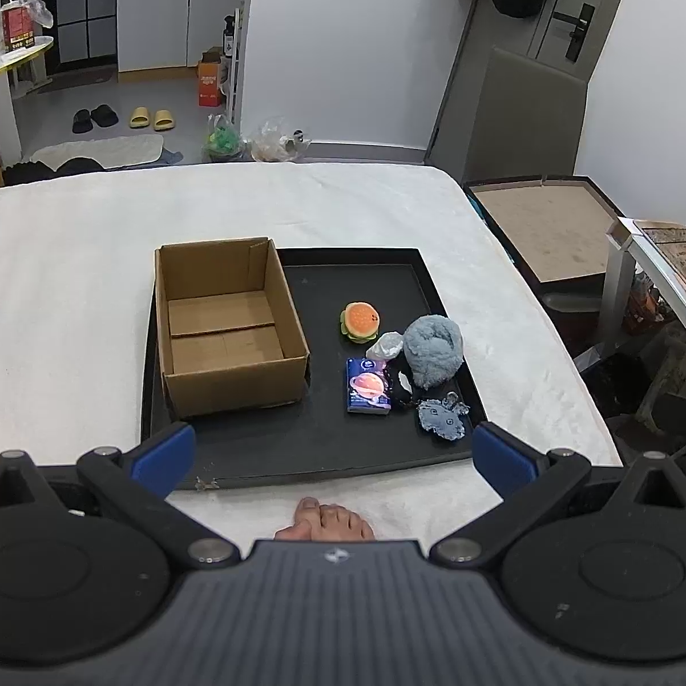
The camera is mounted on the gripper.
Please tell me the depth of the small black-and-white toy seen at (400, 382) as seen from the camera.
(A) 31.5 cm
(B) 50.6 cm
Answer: B
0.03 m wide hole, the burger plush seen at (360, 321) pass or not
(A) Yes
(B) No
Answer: B
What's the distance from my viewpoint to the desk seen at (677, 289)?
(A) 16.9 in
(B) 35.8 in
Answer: A
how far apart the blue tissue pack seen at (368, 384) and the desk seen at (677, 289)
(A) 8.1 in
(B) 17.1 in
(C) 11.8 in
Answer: B
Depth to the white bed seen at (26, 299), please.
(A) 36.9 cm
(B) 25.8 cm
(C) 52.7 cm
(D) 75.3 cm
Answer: C
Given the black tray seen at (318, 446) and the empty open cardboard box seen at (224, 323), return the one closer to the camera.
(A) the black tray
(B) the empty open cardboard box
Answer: A
